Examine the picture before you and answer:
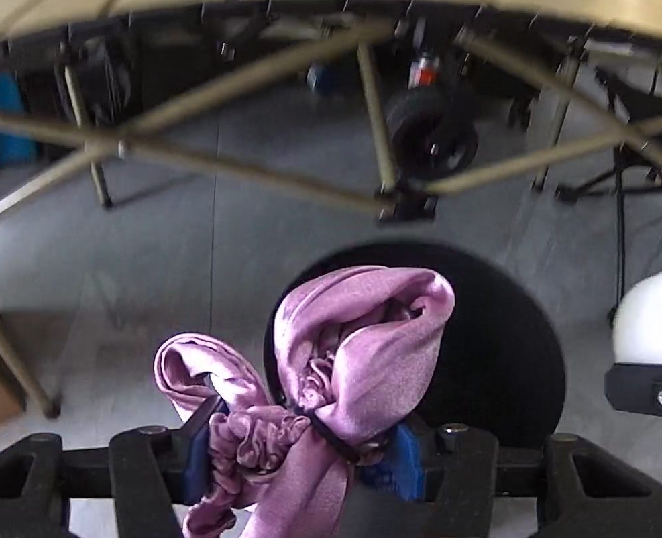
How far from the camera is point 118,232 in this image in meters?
0.814

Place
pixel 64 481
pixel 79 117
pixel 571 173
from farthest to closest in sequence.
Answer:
1. pixel 571 173
2. pixel 79 117
3. pixel 64 481

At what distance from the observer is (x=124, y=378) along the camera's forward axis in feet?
2.035

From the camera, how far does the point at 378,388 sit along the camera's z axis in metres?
0.119

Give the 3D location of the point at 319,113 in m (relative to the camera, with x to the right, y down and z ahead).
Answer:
(-0.024, -0.353, 1.103)

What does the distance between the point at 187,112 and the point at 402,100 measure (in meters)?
0.624

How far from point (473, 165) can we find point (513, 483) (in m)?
0.965

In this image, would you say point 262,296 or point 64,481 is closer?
point 64,481

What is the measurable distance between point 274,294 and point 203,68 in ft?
2.779

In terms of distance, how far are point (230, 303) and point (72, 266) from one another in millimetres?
290

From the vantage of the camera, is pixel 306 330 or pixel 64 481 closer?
pixel 64 481

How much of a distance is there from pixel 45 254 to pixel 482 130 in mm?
945

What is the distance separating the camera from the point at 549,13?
0.201 m

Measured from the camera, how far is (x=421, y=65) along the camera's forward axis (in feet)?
3.117

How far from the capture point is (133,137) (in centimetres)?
31.0

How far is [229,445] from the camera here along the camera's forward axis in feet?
0.383

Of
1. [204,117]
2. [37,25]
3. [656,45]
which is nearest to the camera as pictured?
[37,25]

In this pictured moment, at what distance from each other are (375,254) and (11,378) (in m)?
0.512

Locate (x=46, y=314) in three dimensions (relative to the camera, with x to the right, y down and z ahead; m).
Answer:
(-0.439, 0.068, 0.685)

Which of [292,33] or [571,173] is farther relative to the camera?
[571,173]

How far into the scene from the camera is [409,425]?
0.383ft

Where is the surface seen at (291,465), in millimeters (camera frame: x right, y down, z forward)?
(-10, 49, 118)

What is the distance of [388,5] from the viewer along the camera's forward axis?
7.71 inches
